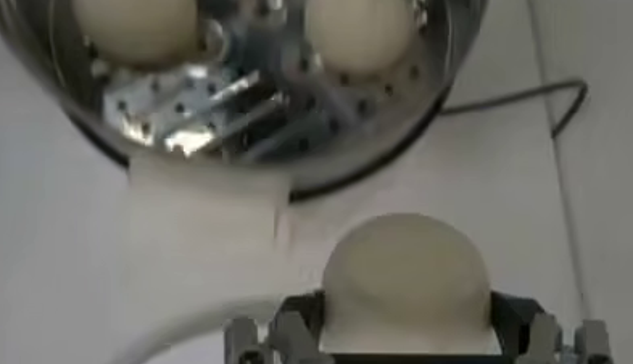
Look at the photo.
Prompt: Range to pixel x=611, y=192?
Response: 19.9 inches

Prompt: So how far away from us is pixel x=66, y=45 in this picture?
Response: 14.7 inches

Prompt: Estimate how far from the lens pixel x=619, y=252 is.
Response: 19.1 inches

